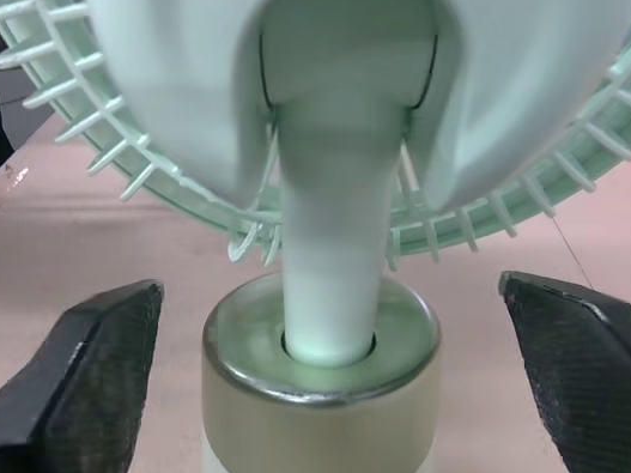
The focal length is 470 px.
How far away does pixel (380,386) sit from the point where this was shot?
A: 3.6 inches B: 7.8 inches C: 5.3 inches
A: 3.6 inches
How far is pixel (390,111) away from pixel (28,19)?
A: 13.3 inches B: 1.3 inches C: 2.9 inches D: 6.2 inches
C: 2.9 inches
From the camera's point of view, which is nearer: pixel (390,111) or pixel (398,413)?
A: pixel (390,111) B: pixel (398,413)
A: pixel (390,111)
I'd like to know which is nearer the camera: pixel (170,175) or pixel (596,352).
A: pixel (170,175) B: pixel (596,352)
B: pixel (596,352)
